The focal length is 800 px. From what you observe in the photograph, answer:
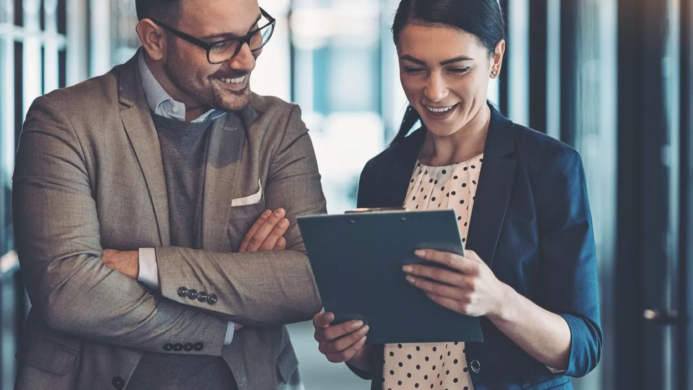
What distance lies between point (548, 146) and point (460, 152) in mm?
186

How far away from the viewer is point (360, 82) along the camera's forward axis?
30.8ft

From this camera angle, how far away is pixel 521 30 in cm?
342

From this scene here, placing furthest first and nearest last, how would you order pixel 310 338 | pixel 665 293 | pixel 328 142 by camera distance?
1. pixel 328 142
2. pixel 310 338
3. pixel 665 293

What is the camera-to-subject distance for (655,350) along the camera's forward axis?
2.63m

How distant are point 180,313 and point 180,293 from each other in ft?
0.14

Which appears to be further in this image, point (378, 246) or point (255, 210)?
point (255, 210)

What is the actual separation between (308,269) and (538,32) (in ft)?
6.28

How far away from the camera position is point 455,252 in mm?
1281

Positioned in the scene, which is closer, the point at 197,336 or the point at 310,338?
the point at 197,336

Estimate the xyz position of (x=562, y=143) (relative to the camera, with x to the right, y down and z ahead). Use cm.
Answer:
(41, -10, 151)

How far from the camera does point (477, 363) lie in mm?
1458

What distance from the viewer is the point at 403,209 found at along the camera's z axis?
1.24m

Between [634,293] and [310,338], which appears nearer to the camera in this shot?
[634,293]

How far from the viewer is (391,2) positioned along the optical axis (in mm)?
7831

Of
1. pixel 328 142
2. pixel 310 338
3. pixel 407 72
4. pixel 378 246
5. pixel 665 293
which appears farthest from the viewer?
pixel 328 142

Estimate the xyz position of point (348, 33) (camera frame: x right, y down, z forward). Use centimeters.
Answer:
(3, -187, 931)

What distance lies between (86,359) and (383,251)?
70 centimetres

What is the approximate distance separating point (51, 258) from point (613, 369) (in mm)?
2081

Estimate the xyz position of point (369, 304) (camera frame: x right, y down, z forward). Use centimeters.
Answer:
(4, 19, 140)

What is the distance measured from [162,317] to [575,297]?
30.8 inches

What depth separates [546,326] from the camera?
1.38m

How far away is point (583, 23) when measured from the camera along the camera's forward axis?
3.01 meters
